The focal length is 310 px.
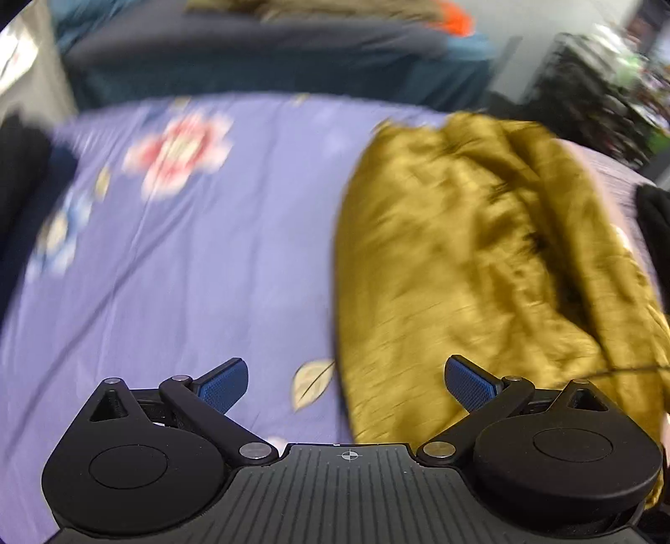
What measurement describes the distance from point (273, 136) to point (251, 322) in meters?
0.22

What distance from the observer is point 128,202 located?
26.2cm

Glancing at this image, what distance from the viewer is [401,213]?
23.5cm

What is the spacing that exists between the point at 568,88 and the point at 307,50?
3.253 ft

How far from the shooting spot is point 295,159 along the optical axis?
0.32 meters

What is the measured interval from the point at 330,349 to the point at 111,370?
0.19 metres

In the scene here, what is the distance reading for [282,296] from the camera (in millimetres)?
252

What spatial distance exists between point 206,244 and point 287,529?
0.26 metres

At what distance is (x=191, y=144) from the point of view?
30.8cm

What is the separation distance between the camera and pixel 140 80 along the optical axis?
0.66 metres

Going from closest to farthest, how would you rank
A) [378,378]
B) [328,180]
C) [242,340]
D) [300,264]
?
[378,378] → [242,340] → [300,264] → [328,180]

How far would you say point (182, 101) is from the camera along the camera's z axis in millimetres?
345

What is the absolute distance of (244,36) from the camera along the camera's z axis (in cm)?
56.7

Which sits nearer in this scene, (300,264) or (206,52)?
(300,264)

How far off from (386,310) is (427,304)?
3.1cm

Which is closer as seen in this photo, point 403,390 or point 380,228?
point 403,390

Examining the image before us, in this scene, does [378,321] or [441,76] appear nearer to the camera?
[378,321]

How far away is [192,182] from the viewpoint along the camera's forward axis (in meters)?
0.28

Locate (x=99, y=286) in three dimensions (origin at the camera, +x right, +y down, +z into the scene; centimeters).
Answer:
(-22.6, 0.4, 22.1)

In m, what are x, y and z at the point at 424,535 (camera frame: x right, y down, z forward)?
(0.013, 0.041, 0.037)

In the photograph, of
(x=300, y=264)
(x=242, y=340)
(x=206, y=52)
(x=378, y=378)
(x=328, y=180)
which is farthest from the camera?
(x=206, y=52)

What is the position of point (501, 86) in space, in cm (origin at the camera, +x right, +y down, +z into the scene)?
(73.5, -91.4, 110.7)

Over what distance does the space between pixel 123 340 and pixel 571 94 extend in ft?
4.63
